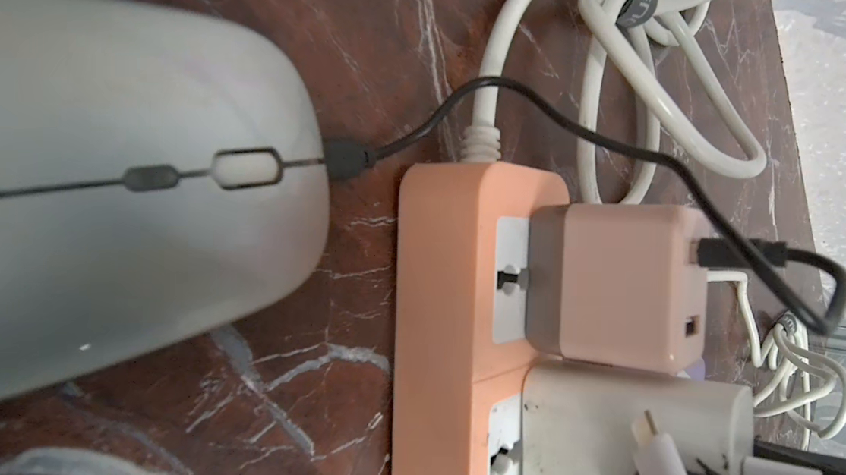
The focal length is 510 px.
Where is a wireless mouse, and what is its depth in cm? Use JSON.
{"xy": [27, 189], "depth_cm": 7.4}
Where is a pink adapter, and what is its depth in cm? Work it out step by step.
Location: (612, 284)
Opposite edges: (528, 285), (707, 291)
Apparent span = sqrt((707 - 528)**2 + (291 - 285)**2) = 179 px
Real span ~ 4.8 cm
Distance from the camera = focal length * real span / apparent span = 510 * 4.8 / 179 = 13.7 cm
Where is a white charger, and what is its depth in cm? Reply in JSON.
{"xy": [602, 440], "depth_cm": 14.1}
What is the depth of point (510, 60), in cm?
19.0
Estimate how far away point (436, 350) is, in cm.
14.4
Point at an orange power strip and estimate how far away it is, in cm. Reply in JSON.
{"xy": [439, 314], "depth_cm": 14.3}
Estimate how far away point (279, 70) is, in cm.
10.2
